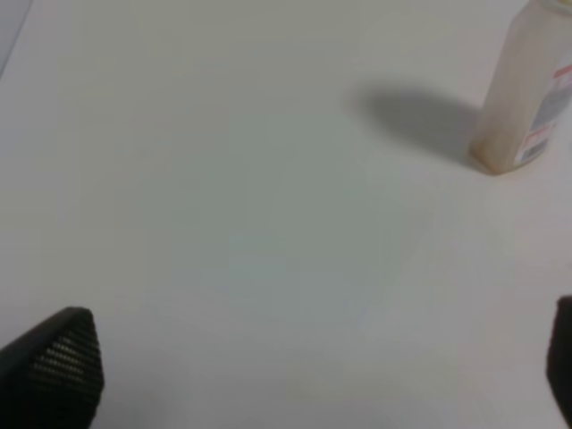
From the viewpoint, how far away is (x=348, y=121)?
44.8 cm

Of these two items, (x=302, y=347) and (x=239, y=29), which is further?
(x=239, y=29)

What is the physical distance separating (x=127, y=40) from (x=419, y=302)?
0.373m

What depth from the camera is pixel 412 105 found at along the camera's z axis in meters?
0.466

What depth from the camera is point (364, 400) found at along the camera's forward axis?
299 millimetres

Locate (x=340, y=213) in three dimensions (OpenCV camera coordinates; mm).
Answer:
(36, -3, 387)

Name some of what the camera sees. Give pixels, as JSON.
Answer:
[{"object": "bottle", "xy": [527, 89]}]

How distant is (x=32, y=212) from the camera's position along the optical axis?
0.391 metres

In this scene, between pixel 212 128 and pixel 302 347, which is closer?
pixel 302 347

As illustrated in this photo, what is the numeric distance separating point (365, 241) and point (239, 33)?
272 mm

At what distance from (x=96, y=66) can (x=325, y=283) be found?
30.6 centimetres

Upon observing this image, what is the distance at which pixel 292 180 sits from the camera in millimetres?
407

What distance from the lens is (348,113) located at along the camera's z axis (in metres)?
0.454

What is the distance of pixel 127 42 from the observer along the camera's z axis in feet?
1.709

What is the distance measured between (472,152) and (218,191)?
199 mm

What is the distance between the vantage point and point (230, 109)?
458 mm

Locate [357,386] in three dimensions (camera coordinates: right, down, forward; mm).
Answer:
(37, 94, 304)
